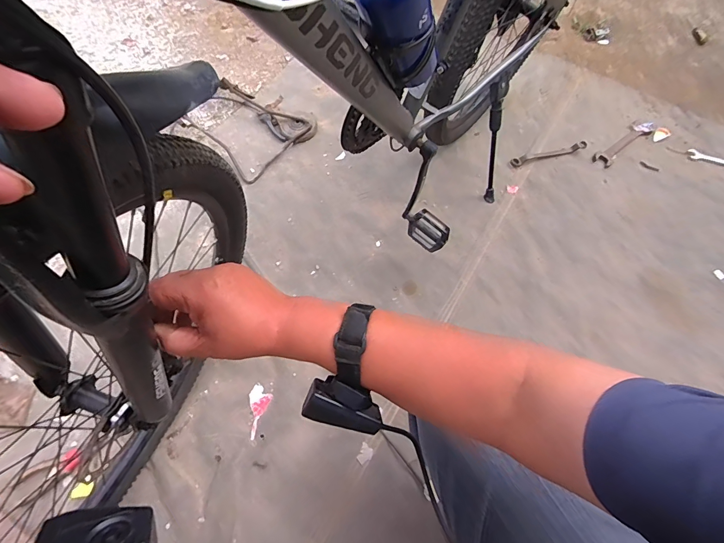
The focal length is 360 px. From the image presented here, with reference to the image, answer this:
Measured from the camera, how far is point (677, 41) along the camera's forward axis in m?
1.250

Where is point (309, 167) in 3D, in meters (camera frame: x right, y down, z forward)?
(-0.145, -0.290, 1.008)

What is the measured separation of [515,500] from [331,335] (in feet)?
0.945

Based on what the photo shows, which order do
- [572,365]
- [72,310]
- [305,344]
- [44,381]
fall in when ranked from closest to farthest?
[72,310], [572,365], [305,344], [44,381]

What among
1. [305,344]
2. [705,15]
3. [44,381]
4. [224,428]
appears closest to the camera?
[305,344]

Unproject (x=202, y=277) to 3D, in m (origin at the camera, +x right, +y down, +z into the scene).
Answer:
(-0.136, 0.005, 0.310)

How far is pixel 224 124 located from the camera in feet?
3.535

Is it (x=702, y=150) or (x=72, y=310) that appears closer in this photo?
(x=72, y=310)

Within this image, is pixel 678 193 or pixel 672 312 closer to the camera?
pixel 672 312

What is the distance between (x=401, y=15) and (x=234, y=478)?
2.548 feet

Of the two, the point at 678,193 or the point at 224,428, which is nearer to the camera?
the point at 224,428

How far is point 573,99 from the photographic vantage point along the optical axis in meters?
1.176

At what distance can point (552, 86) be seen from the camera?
3.856 ft

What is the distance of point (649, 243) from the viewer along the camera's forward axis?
0.897 m

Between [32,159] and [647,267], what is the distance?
3.585 ft

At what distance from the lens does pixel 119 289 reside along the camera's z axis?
0.716ft

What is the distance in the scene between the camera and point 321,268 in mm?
867

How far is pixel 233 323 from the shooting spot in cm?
30.9

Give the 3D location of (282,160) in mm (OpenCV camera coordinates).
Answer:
(-221, -309, 1011)

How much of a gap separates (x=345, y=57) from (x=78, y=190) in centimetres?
27.4

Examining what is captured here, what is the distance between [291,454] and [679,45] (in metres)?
1.753

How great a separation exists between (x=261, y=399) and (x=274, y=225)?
41.6cm

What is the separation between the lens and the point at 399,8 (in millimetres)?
358
